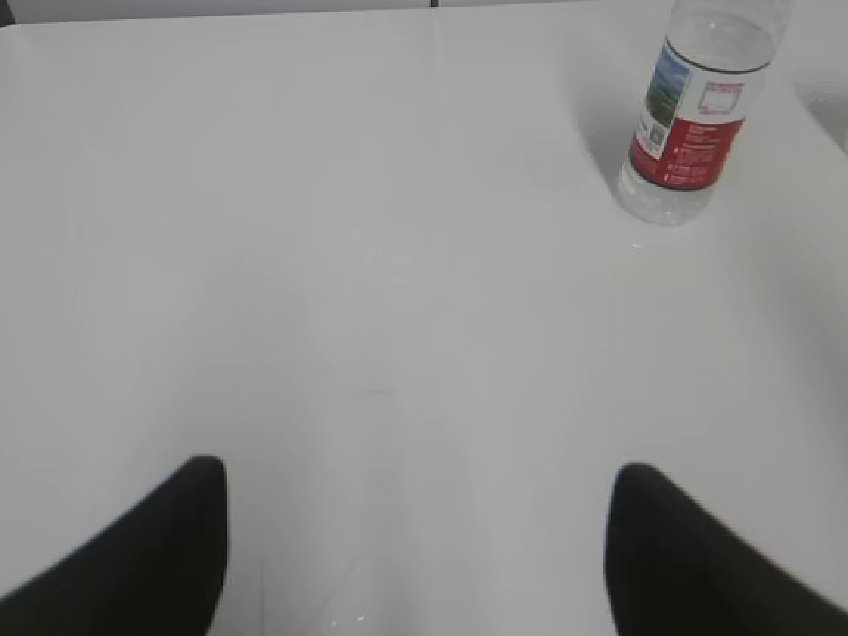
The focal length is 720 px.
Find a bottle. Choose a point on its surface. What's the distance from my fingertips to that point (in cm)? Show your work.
Where the fingertips would meet: pixel (425, 493), depth ~ 12.0 cm
Bottle: pixel (730, 16), depth ~ 38.1 cm
Forward = object depth - fingertip depth = 38.1 - 12.0 = 26.1 cm
Right of the fingertips ~ 16.4 cm
Down from the fingertips ~ -18.0 cm
Distance = sqrt(forward**2 + right**2 + down**2) = sqrt(26.1**2 + 16.4**2 + (-18.0)**2) = 35.7 cm
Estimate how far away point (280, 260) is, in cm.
46.1
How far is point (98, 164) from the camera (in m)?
0.522
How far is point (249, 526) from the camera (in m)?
0.348
